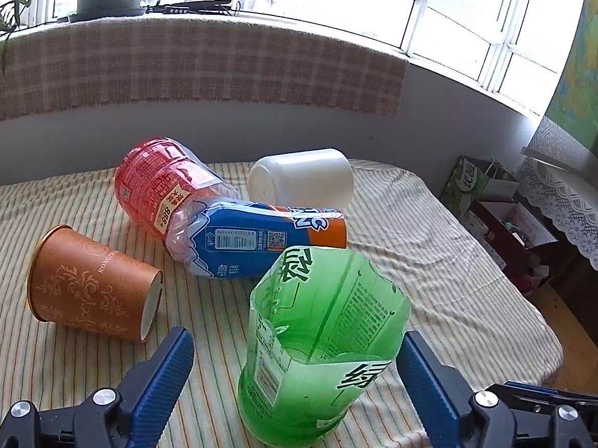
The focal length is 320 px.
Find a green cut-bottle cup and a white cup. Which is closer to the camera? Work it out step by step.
Green cut-bottle cup: pixel (321, 346), depth ≈ 15.6 cm
White cup: pixel (300, 177), depth ≈ 29.6 cm
Comparison: 15.6 < 29.6
Closer: green cut-bottle cup
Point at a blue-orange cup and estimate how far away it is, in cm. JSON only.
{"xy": [259, 239], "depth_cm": 23.0}
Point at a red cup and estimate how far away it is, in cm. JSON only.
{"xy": [161, 182], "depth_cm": 22.9}
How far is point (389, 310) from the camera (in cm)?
12.3
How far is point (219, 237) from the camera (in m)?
0.220
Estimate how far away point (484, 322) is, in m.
0.283
